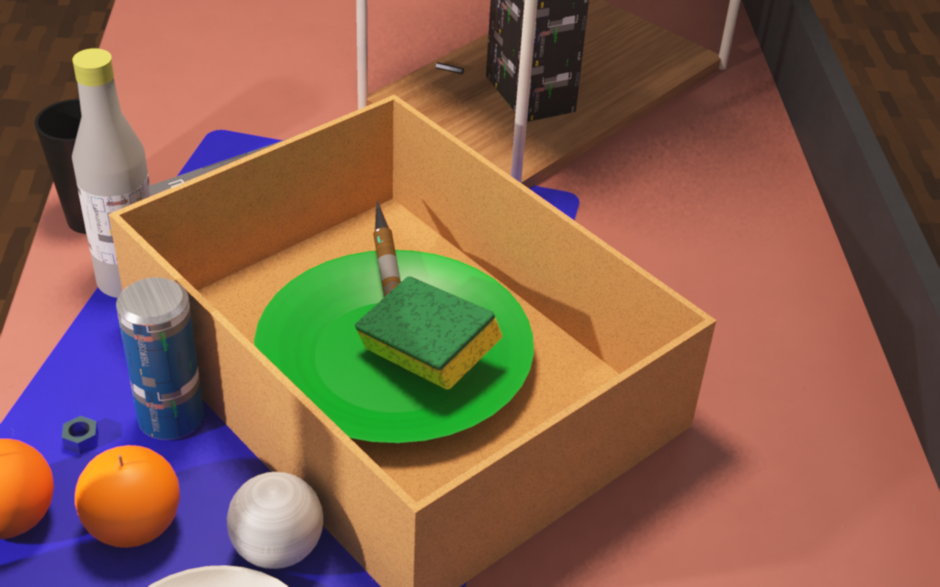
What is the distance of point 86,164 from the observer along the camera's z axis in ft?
3.497

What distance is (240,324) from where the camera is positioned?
1.134m

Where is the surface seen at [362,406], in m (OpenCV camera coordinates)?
(-0.089, 0.094, 1.061)

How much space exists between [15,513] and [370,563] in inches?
10.09

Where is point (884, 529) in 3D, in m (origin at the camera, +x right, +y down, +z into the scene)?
(0.323, 0.184, 1.000)

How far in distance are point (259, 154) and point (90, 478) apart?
34.1 centimetres

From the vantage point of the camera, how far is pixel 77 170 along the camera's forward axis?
107.6 cm

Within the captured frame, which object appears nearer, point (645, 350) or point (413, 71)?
point (645, 350)

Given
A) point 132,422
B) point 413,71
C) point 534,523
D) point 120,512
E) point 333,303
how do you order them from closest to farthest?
point 120,512, point 534,523, point 132,422, point 333,303, point 413,71

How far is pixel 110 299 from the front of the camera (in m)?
1.155

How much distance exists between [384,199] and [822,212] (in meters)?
0.444

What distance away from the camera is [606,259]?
3.466ft

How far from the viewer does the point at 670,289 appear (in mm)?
1017

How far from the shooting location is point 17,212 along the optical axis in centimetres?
246.8

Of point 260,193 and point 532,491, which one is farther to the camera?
point 260,193

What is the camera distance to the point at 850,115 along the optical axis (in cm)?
125.3

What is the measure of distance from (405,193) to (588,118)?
0.247 m

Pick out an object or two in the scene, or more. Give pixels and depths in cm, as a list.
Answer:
- plate (369, 380): 108.4 cm
- marker (385, 252): 115.8 cm
